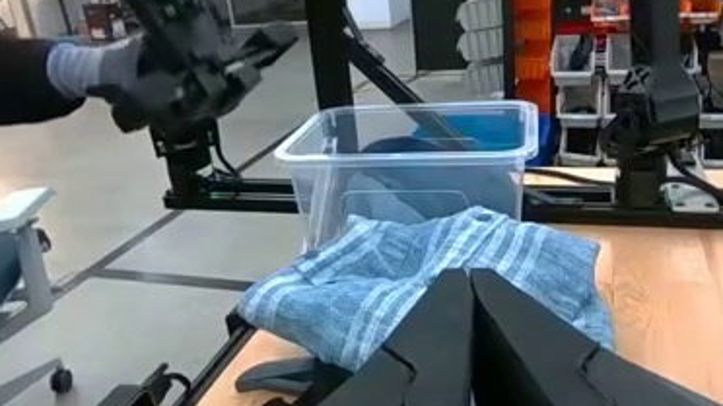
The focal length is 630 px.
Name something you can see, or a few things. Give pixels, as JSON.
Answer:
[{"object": "clear bin", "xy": [411, 152]}, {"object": "striped cloth", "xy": [420, 278]}]

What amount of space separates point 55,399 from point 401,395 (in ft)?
6.883

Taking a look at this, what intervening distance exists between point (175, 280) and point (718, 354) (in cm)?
223.9

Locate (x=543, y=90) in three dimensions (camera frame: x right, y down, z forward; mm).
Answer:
(777, -480, 2609)

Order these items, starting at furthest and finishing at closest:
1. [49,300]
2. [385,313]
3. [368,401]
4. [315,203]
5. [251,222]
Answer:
[251,222], [49,300], [315,203], [385,313], [368,401]

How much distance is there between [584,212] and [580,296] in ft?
0.835

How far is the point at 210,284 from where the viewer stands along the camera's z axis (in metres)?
2.426

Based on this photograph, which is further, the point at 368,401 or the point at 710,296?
the point at 710,296

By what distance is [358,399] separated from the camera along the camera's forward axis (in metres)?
0.063

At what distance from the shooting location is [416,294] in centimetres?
49.3

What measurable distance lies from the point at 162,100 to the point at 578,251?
0.385 metres

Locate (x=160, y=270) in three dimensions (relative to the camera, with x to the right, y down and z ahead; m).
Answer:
(-0.800, 0.271, 2.577)

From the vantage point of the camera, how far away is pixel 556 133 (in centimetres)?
240.5

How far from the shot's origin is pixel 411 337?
77 millimetres

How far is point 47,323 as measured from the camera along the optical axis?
90.09 inches

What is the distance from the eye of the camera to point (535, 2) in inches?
97.74

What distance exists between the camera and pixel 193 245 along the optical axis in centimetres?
277.8

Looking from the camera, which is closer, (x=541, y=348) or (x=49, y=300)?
(x=541, y=348)
